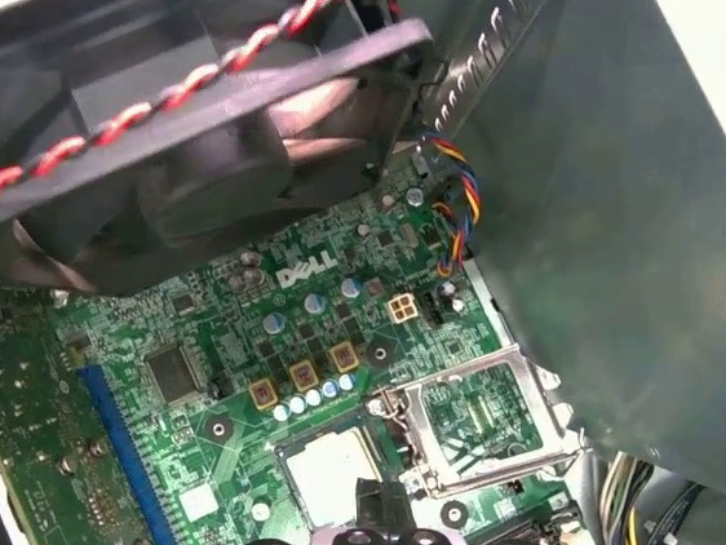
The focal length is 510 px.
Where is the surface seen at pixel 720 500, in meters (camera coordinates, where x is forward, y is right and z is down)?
(0.235, 0.165, 0.105)

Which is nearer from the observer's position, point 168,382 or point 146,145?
point 146,145

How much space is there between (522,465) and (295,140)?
149mm

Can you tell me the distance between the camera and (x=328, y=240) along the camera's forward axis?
0.738ft

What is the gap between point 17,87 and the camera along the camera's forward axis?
0.079 m

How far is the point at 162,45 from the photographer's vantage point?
8.1 cm

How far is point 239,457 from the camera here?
21.1 cm

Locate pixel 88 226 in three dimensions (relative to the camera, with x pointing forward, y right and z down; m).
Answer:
(0.117, -0.064, -0.011)

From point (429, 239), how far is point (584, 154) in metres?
0.104

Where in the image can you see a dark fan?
(195, 141)

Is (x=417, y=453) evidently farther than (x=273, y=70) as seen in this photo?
Yes

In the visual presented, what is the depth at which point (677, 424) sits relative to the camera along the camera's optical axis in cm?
13.8

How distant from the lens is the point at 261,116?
118mm

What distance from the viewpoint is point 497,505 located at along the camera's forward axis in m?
0.217

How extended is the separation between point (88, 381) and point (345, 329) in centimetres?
10.6

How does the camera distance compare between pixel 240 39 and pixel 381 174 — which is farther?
pixel 381 174

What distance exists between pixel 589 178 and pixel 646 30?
41 mm

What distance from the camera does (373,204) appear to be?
0.748ft
